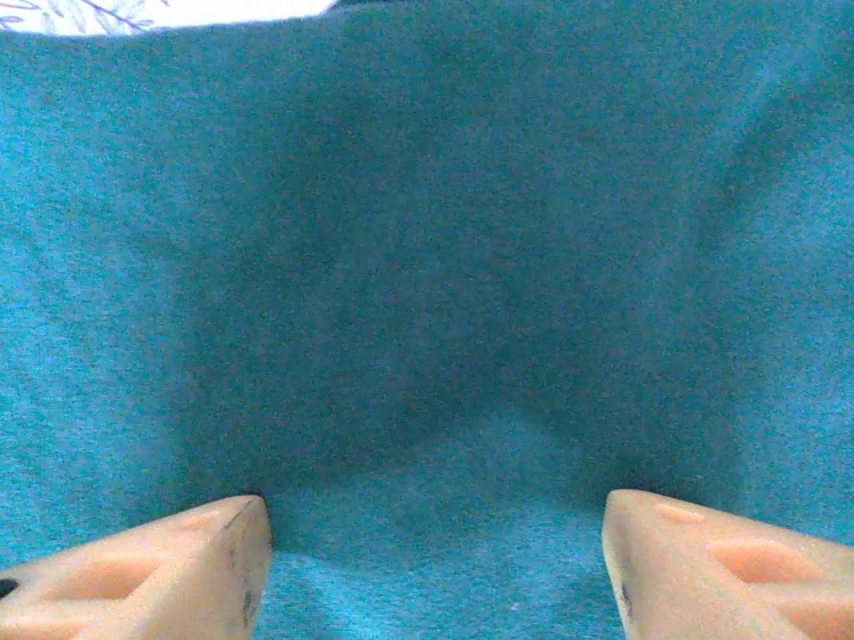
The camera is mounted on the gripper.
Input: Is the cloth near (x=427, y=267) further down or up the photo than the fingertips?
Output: up
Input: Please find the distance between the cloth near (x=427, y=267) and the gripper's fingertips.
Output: ~4.5 cm
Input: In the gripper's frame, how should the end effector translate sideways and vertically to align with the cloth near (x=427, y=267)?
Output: left 0.2 cm, up 4.1 cm
